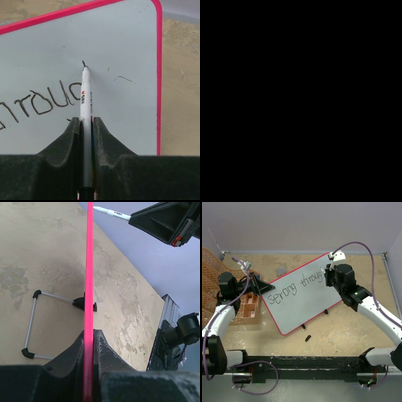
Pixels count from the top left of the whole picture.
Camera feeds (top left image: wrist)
Comparing how far the spot at column 86, row 137 and the board located at column 30, row 50 are from the camera, the nearer is the spot at column 86, row 137.
In camera coordinates, the white marker located at column 85, row 96 has a depth of 16.1 centimetres.
Of the spot at column 94, row 63 and the spot at column 199, row 33, the lower depth value goes to the spot at column 94, row 63.
